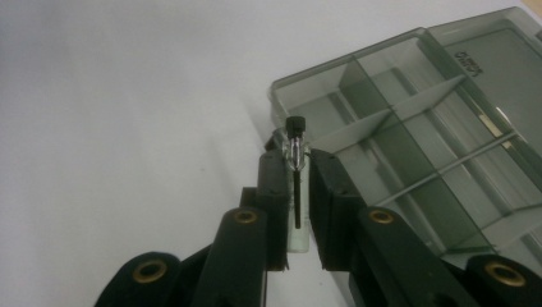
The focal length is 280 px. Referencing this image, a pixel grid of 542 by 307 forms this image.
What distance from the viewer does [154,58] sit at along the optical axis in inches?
9.12

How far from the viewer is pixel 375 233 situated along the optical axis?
6.2 cm

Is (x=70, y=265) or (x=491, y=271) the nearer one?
(x=491, y=271)

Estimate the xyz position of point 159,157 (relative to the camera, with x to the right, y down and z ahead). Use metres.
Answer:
(-0.080, 0.003, 0.200)

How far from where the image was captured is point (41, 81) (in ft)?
0.714

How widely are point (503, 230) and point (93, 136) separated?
0.282m

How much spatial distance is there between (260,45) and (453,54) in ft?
0.542

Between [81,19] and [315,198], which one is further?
[81,19]

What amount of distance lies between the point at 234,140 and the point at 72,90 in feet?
0.443

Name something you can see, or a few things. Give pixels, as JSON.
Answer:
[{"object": "small clear vial", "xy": [295, 154]}, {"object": "open box", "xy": [409, 128]}]

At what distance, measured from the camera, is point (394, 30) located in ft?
0.849

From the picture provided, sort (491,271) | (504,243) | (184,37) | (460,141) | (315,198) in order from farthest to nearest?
(184,37) → (460,141) → (504,243) → (315,198) → (491,271)

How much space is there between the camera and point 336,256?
77 mm

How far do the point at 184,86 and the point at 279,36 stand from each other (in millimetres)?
95

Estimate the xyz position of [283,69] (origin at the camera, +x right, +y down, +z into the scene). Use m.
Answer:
(0.011, -0.071, 0.235)

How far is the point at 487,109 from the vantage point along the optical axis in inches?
7.29

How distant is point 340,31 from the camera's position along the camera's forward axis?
0.254 metres

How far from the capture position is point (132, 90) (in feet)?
0.720
